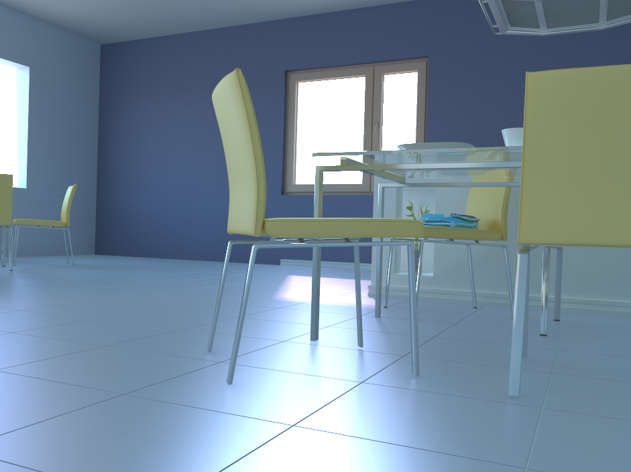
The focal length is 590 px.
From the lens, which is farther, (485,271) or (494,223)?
(485,271)

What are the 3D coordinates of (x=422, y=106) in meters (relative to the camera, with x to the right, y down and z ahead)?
(0.98, -1.19, 5.46)

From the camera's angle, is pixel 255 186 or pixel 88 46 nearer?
pixel 255 186

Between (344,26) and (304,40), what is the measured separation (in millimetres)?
438

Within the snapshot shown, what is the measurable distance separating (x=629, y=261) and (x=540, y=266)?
0.39 metres

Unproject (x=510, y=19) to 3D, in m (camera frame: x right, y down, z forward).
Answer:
(1.12, -1.24, 3.41)

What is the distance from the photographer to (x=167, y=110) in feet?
21.7

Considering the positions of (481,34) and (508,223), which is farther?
(481,34)

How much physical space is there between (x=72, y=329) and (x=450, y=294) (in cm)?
190

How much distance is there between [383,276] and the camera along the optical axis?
10.7ft

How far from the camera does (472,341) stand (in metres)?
1.95

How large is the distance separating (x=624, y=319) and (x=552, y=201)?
5.48 feet

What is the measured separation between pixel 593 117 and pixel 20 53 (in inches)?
245

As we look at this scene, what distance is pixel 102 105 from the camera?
7.02 m

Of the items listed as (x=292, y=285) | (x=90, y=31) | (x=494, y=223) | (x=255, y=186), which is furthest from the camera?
(x=90, y=31)

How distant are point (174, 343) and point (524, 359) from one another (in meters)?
1.02

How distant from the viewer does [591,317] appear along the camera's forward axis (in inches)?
106

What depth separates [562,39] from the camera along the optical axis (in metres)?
4.94

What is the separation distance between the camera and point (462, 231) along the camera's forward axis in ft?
8.08

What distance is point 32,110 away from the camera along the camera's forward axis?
6200 mm

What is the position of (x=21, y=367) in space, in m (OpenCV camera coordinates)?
(-0.70, 0.31, 1.41)

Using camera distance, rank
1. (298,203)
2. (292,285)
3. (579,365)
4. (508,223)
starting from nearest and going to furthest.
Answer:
1. (579,365)
2. (508,223)
3. (292,285)
4. (298,203)

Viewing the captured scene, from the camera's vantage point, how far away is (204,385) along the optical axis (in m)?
1.30
